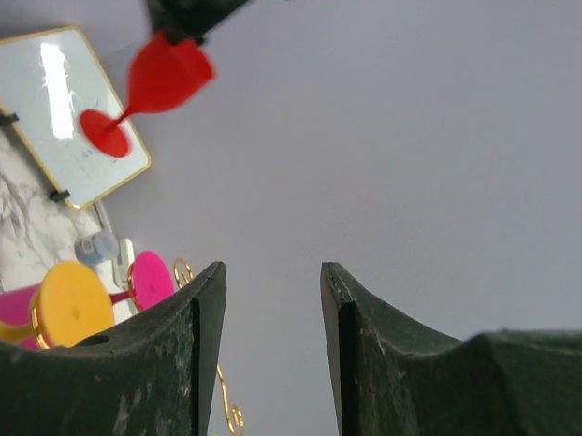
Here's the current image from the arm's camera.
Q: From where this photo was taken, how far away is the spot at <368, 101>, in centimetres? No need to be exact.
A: approximately 77 centimetres
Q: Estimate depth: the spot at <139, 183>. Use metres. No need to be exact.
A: approximately 0.84 metres
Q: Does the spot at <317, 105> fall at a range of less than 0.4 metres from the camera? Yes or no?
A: no
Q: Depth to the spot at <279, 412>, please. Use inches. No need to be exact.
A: approximately 32 inches
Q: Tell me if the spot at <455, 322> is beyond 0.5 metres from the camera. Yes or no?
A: yes
